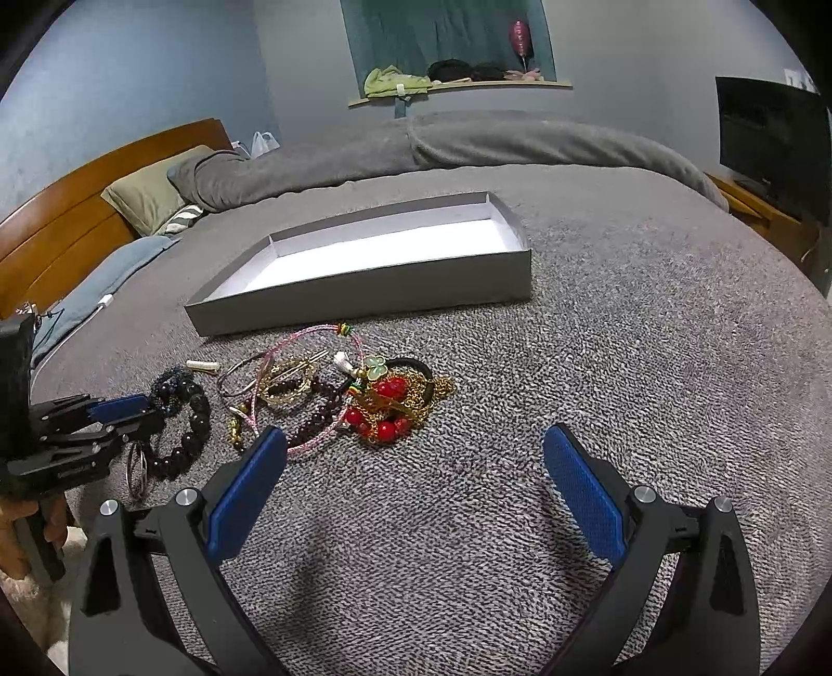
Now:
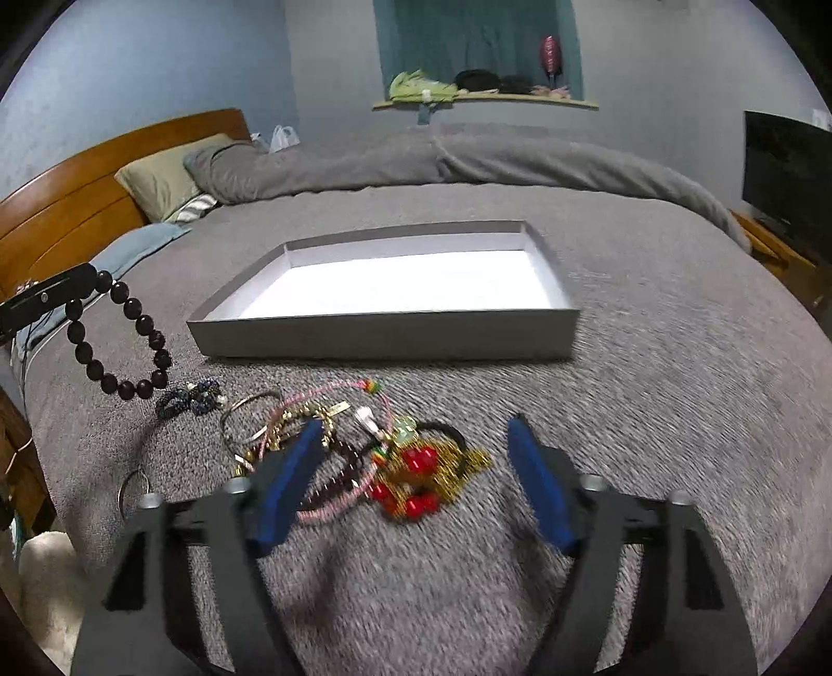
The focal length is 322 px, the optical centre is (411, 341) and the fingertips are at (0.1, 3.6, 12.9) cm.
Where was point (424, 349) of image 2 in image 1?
[394, 302]
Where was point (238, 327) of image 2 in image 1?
[230, 303]
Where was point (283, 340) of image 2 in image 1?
[270, 310]
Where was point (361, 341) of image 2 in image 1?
[338, 300]
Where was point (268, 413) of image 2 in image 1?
[258, 370]
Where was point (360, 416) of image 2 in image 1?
[337, 359]
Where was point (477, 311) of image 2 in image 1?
[437, 260]
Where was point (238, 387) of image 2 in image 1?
[233, 355]
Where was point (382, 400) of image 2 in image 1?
[356, 344]
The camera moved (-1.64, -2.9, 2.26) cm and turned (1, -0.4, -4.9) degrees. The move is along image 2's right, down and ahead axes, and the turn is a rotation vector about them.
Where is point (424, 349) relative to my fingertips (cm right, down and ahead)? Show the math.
Match in image 1: (394, 302)
Lens distortion: small
Without the rotation = (394, 302) rotated by (-1, 0.4, 4.9) degrees = (399, 306)
Shift in y = 306 − 349 = -43 px
Pixels from centre = 306 − 341 = -35 px
Depth = (focal length × move down − pixels from centre × move ahead) ÷ shift = (322 × (-2.9) − (-35) × 2.26) ÷ (-43) = (-933.8 − (-79.1)) ÷ (-43) = -854.7 ÷ (-43) = 19.9 cm
Right of the camera = (x − centre x) × depth ÷ focal length = (424 − 411) × 19.9 ÷ 322 = 0.8 cm
Down from the camera = (y − centre y) × depth ÷ focal length = (349 − 341) × 19.9 ÷ 322 = 0.5 cm
Offset = (right, down, depth) − fingertips = (0.8, 0.5, 19.9) − (0.1, 3.6, 12.9) = (0.7, -3.1, 7.0) cm
Is that point where the fingertips would close? no
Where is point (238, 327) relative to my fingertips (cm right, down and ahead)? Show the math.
Match in image 1: (230, 303)
Lens distortion: too large to triangulate
Estimated depth ≈ 20.7 cm
Right of the camera ≈ -12.5 cm
Down from the camera ≈ -1.0 cm
Offset = (right, down, depth) − fingertips = (-12.5, -1.0, 20.7) − (0.1, 3.6, 12.9) = (-12.6, -4.6, 7.8) cm
Is that point where the fingertips would close? no
